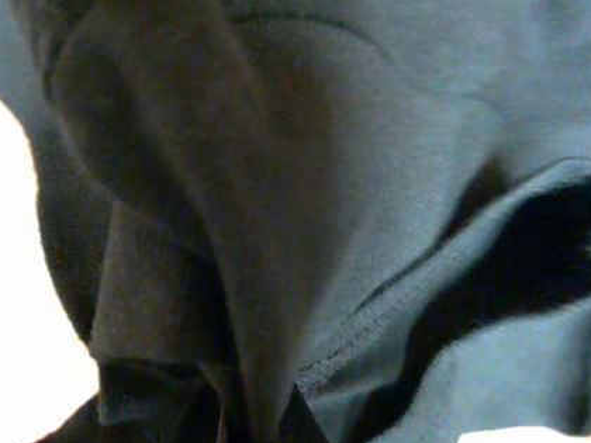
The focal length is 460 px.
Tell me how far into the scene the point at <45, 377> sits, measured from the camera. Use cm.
23.1 centimetres
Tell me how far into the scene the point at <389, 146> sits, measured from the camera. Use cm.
17.3 centimetres
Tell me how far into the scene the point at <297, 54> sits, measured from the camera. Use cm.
16.3 centimetres
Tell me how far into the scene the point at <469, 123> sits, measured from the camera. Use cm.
19.2 centimetres
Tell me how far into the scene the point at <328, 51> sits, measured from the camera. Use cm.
16.6 centimetres
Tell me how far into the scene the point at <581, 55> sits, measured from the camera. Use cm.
19.3 centimetres
